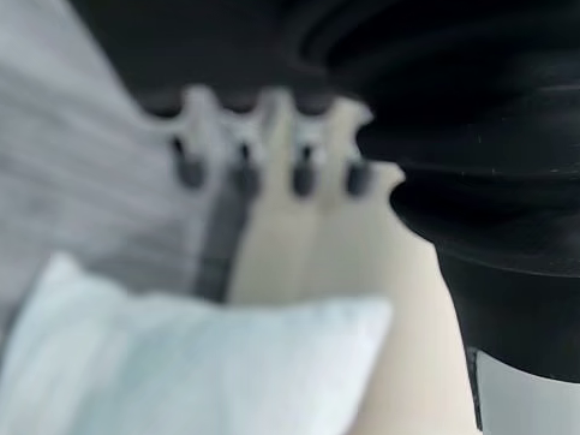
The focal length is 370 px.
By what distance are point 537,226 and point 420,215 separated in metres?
0.02

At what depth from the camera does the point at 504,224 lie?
6.5cm

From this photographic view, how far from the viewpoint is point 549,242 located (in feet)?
0.20

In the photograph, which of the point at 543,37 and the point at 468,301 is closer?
the point at 543,37

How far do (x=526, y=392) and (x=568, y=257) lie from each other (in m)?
0.04

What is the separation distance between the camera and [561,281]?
0.07 m

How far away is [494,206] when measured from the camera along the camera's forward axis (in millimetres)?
67

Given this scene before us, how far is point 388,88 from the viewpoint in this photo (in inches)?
2.68

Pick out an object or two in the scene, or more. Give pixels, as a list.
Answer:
- cushion [173,407]

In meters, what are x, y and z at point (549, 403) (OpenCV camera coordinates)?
(0.058, 0.041, 0.080)

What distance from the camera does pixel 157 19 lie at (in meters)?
0.07

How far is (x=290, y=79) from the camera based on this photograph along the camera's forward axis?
3.52 inches

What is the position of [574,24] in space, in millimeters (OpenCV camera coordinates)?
(35, -23, 49)

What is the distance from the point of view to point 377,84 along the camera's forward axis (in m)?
0.07

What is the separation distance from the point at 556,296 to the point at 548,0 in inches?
2.05

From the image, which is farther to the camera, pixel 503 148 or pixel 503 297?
pixel 503 297
